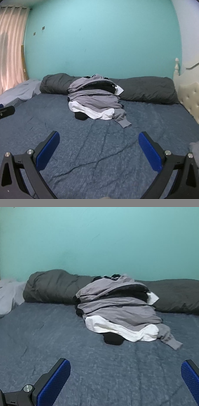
distance from the long dark grey rolled duvet at (186, 297) to the spot at pixel (76, 290) is roughly 88.6 cm
The long dark grey rolled duvet at (186, 297) lies at roughly 91.5 cm from the camera.
The camera sees the spot at pixel (76, 290) at a depth of 104.7 cm.
The depth of the spot at pixel (22, 324) is 80.8 cm.
